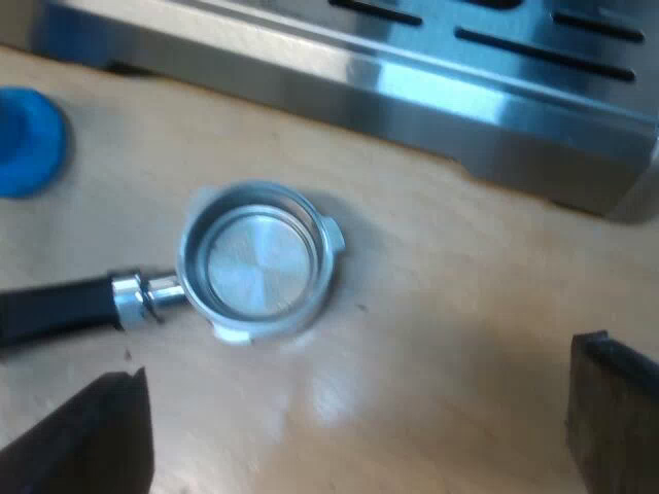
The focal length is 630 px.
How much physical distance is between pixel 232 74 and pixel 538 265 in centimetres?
14.7

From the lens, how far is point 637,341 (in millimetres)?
257

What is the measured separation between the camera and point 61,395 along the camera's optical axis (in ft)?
0.87

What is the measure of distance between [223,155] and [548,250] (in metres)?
0.15

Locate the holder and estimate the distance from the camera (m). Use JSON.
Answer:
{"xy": [257, 257], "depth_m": 0.257}

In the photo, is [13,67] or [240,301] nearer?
[240,301]

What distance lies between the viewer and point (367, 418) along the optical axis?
25.6 cm

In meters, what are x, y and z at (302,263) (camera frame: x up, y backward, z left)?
(-0.002, -0.257, 0.015)

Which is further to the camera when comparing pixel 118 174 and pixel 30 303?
pixel 118 174

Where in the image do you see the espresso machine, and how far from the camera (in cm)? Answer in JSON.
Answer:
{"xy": [432, 72], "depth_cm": 22.4}

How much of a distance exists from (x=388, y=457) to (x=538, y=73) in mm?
156

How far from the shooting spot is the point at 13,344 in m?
0.25

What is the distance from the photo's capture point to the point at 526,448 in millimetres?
251

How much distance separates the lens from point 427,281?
26.6 centimetres

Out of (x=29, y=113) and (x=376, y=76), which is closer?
(x=376, y=76)

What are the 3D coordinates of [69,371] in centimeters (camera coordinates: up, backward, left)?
(-4.7, -26.7, 11.3)

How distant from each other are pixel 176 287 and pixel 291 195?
0.06 meters

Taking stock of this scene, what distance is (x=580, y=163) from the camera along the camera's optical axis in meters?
0.23

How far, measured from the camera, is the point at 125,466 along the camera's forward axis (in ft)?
0.30
